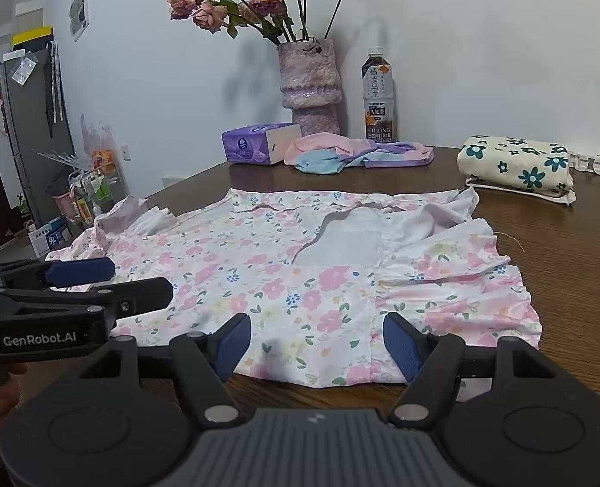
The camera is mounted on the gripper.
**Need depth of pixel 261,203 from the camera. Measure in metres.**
Roughly 0.417 metres.

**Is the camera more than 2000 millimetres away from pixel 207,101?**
Nope

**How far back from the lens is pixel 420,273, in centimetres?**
21.1 centimetres or so.

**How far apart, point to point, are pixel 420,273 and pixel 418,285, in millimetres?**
Straight line: 11 millimetres.

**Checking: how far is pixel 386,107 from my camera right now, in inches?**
It's about 23.3 inches away.

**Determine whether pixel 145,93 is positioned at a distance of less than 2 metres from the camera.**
Yep

